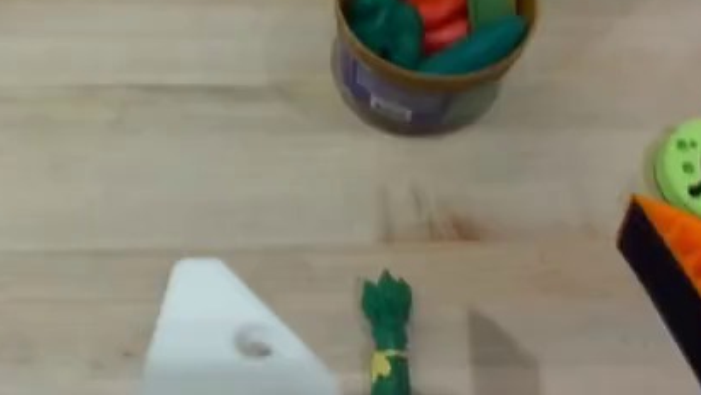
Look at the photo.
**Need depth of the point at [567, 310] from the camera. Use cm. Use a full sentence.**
Looking through the camera, the point at [567, 310] is about 44.5 cm away.

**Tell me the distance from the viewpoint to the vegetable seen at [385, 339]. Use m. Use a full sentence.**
The vegetable seen at [385, 339] lies at roughly 0.410 m from the camera.

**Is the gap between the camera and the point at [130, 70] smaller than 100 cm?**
Yep.

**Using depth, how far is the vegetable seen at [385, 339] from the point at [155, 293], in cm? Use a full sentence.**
Measured in 3D, the distance from the vegetable seen at [385, 339] to the point at [155, 293] is 16.3 cm.

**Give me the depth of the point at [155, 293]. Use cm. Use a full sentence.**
From the lens, the point at [155, 293] is about 43.2 cm away.

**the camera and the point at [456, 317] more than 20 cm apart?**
Yep.

